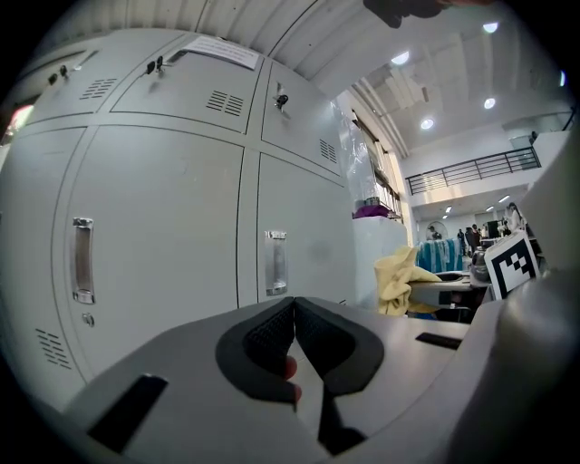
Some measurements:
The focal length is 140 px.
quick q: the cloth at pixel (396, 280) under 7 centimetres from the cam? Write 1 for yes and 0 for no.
0
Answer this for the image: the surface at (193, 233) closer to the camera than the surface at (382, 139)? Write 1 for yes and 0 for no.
1
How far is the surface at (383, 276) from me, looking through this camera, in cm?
17.2 centimetres.
